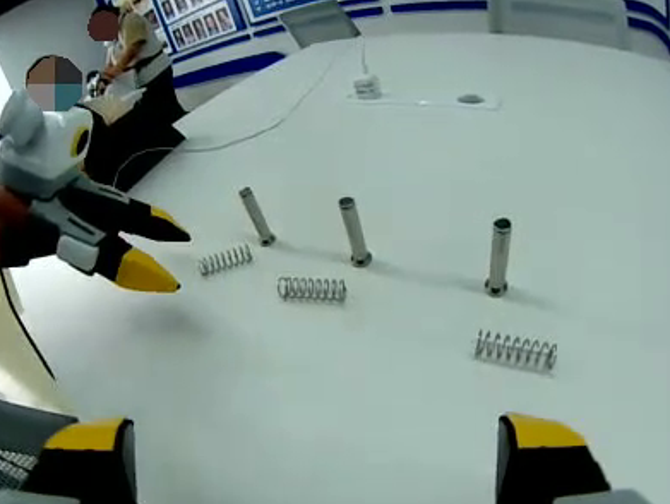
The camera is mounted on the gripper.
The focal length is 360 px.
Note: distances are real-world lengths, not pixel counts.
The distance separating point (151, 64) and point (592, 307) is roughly 104.1 inches.
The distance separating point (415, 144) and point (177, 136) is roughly 19.1 inches.
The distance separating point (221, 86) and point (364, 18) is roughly 68.1 inches.
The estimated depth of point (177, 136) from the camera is 25.5 inches.
